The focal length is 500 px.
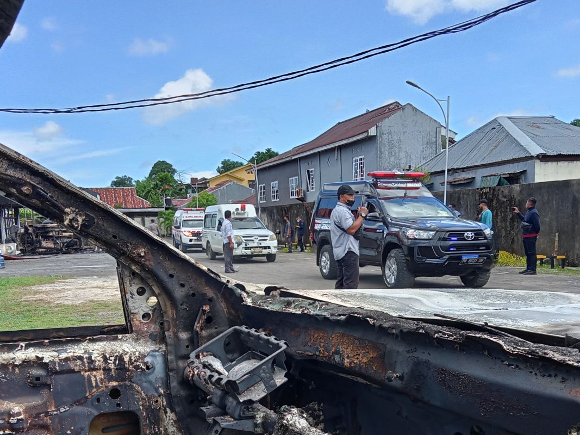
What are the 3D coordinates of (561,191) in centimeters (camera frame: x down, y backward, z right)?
(-70, -1372, 738)

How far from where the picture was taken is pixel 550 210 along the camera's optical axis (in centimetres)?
1401

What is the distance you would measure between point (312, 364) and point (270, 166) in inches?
1466

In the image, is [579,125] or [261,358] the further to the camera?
[579,125]

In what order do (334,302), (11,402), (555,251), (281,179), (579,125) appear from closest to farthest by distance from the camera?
(11,402), (334,302), (555,251), (281,179), (579,125)

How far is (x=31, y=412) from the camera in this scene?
6.81 feet

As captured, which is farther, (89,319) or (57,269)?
(57,269)

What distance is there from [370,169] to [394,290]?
24.8 m

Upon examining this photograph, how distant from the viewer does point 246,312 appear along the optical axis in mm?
2557

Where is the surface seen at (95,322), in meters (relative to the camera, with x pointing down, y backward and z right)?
(1.49, -7.12, -2.75)

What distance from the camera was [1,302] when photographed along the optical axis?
31.8 ft

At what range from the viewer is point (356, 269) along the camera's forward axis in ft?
23.2

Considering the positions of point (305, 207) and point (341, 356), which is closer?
point (341, 356)

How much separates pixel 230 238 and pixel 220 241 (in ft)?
16.6

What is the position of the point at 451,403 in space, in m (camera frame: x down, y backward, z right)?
(0.61, -1.67, 0.54)

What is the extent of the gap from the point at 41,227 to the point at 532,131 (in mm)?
25845

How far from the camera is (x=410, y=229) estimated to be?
9422 millimetres

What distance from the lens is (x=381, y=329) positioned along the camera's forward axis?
6.44 feet

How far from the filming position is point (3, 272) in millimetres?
16886

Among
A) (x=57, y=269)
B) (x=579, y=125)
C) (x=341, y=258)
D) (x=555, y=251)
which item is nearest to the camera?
(x=341, y=258)

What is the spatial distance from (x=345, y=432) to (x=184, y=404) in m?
0.75

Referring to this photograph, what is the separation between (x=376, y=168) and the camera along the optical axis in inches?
1077

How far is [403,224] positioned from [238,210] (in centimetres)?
1167
